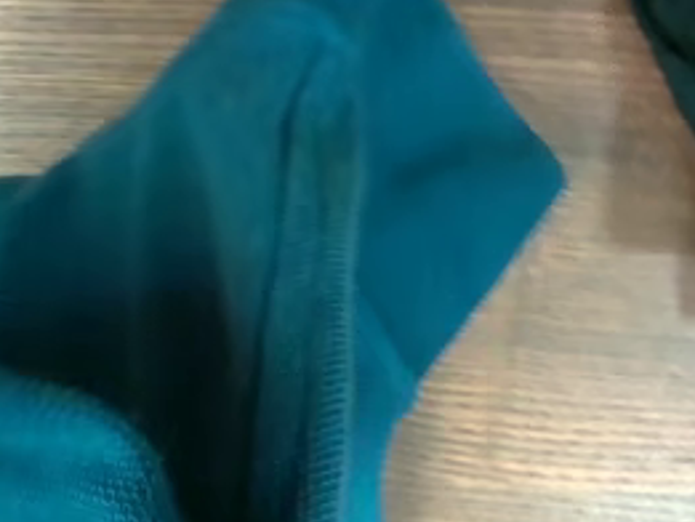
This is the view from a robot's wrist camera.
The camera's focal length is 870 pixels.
[INFO] nearer item, the point at (443, 486) vs the point at (81, 307): The point at (81, 307).
[INFO] the point at (446, 358) camera range: 28.0 cm.
[INFO] the point at (408, 424) depth: 28.3 cm.
